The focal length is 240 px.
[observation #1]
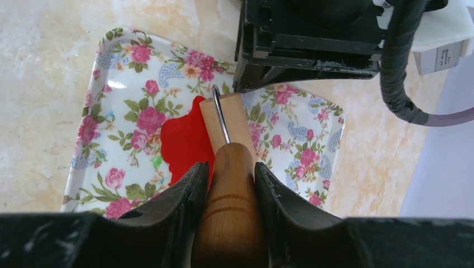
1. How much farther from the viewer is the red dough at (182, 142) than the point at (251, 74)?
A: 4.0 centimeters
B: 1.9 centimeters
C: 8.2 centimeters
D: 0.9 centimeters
A
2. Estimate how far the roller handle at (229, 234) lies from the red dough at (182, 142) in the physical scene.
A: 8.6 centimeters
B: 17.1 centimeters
B
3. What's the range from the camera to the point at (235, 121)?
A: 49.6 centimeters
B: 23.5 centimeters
B
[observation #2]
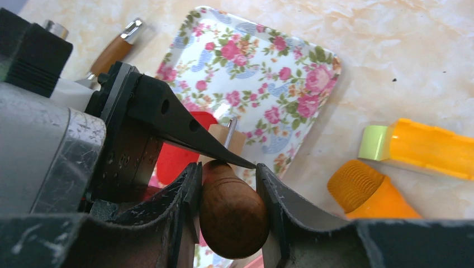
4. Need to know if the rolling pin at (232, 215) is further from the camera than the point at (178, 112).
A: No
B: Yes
A
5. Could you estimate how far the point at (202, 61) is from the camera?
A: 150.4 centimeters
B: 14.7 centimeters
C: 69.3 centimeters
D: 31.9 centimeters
D
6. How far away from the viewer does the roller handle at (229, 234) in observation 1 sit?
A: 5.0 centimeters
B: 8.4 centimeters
B
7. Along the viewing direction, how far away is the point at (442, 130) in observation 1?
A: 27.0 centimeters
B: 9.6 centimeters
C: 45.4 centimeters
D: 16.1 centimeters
C
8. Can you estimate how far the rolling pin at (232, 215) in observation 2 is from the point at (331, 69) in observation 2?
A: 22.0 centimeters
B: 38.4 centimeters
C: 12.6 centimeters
A
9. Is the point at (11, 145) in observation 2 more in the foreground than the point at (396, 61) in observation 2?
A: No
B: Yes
B
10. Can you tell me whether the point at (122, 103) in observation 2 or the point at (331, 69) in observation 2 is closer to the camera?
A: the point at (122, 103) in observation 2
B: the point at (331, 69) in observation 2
A
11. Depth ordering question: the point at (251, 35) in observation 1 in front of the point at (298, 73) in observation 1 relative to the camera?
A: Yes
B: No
A
